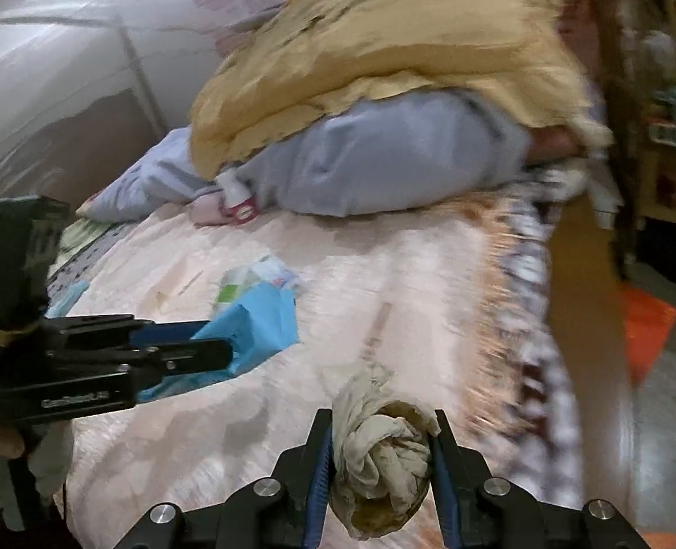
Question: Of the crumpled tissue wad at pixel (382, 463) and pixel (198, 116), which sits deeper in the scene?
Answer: pixel (198, 116)

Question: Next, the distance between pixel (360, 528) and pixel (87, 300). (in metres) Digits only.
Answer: 0.860

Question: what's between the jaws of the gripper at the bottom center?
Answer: a crumpled, off-white wad

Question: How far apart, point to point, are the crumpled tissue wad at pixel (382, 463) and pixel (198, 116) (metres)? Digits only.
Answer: 0.691

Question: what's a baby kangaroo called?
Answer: a joey

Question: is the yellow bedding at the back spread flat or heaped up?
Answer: It's heaped up in a pile.

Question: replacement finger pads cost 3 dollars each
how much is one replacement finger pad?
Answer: 3 dollars

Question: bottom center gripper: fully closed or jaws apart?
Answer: jaws apart, not fully closed

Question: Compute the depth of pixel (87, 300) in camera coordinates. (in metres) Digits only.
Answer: 0.688

